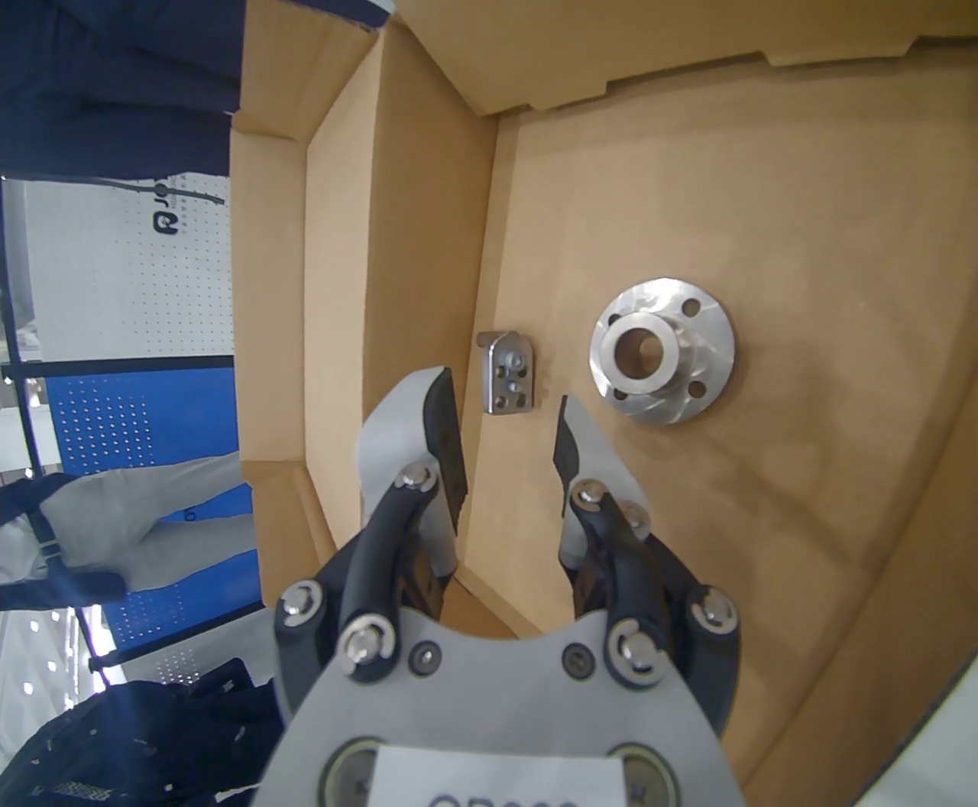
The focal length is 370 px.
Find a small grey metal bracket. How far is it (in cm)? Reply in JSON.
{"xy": [507, 351], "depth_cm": 18.1}
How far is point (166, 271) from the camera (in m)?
1.554
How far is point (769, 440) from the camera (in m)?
0.121
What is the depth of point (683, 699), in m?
0.054
